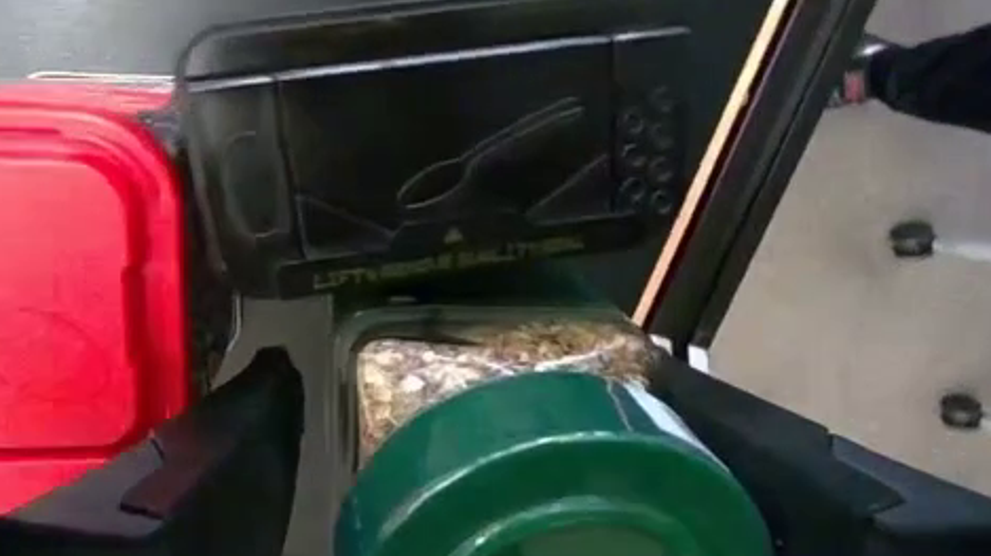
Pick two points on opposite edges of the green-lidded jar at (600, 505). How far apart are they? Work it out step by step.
Actual span ≈ 4.1 cm
Opposite edges: (343, 505), (751, 505)
Apparent span = 751 - 343 = 408 px
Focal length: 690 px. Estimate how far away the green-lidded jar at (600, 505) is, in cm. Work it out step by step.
Distance = focal length · actual span / apparent span = 690 · 4.1 / 408 = 6.9 cm
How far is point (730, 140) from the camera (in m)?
0.171
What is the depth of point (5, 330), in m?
0.073
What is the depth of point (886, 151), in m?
1.082
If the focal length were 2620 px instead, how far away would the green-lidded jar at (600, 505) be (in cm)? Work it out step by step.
Distance = focal length · actual span / apparent span = 2620 · 4.1 / 408 = 26.3 cm
